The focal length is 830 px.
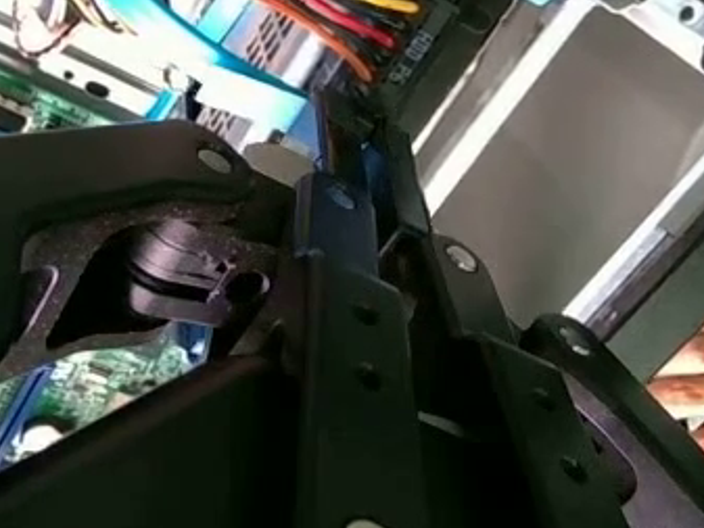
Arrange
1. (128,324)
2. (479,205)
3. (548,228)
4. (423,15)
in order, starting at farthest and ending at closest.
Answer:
(479,205), (548,228), (423,15), (128,324)

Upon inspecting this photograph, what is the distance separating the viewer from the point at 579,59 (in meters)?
0.252

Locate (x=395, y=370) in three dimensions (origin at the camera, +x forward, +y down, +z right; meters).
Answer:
(0.089, 0.011, 0.005)

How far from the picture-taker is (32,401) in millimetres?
366

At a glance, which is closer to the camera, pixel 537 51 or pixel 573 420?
pixel 573 420

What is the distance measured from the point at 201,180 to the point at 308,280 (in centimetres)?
2.1

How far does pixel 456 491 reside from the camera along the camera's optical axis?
88 millimetres

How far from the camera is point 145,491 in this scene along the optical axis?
7.0 centimetres

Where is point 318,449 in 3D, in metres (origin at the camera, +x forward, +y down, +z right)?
(0.074, 0.016, -0.003)

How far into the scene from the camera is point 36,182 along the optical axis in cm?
8.8

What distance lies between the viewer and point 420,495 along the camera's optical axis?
0.247 feet

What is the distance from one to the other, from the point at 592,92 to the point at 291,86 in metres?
0.117

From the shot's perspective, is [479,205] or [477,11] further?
[479,205]

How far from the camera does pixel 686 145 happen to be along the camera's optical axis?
0.195m

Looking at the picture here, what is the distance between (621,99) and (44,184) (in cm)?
17.9

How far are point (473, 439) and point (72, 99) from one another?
24.7cm

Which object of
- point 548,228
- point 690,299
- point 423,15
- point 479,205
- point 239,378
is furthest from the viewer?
point 479,205

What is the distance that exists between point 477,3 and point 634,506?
0.094 meters

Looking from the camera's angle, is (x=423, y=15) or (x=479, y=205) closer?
(x=423, y=15)

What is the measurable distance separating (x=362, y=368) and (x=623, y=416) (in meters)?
0.045

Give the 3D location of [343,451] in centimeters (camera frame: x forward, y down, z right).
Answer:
(7.5, 1.7, -0.1)

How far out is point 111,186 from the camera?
94mm

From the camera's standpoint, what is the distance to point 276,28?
19.1cm
